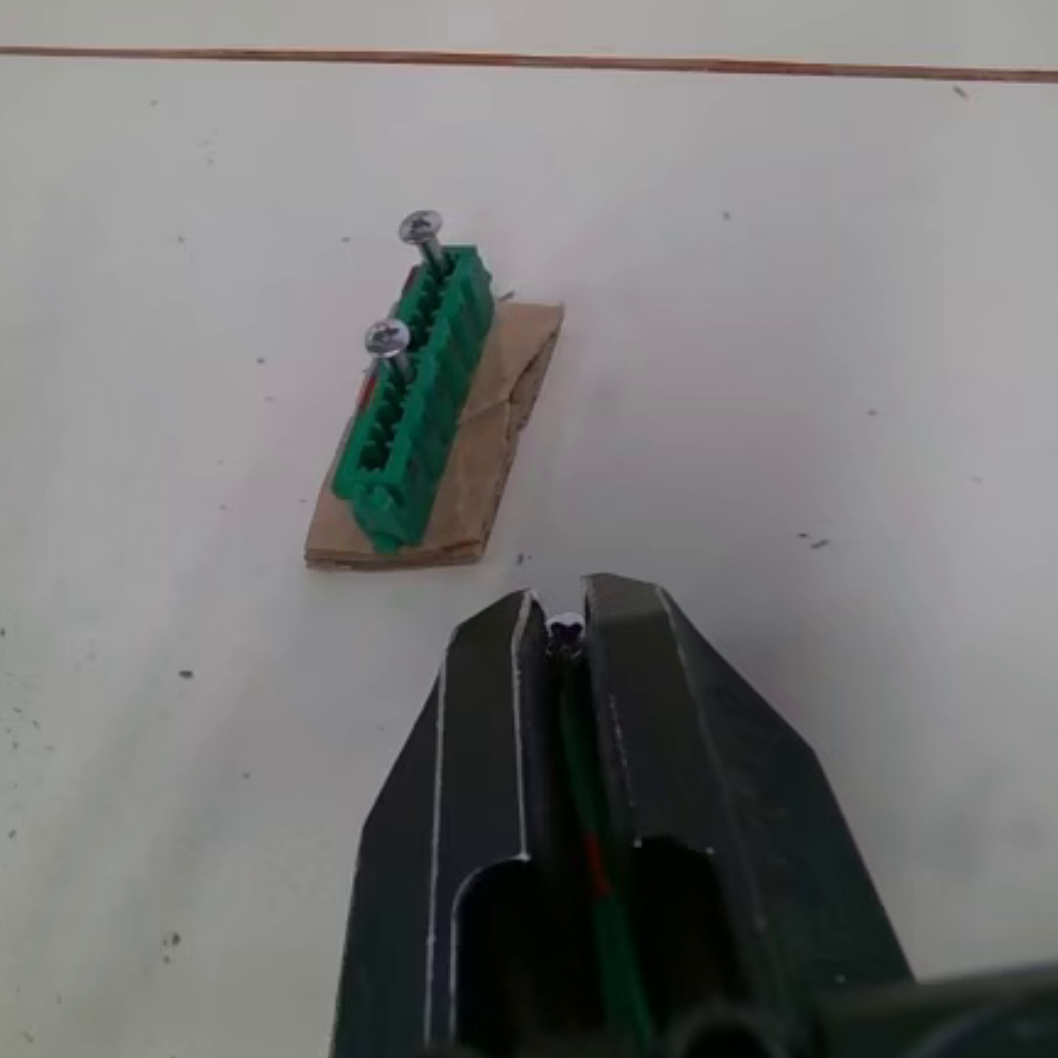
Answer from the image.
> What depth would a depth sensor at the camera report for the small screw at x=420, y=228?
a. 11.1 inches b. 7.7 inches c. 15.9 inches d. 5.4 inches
d.
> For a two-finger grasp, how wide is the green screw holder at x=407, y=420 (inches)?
0.5 inches.
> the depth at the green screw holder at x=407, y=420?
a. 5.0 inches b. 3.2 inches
a.
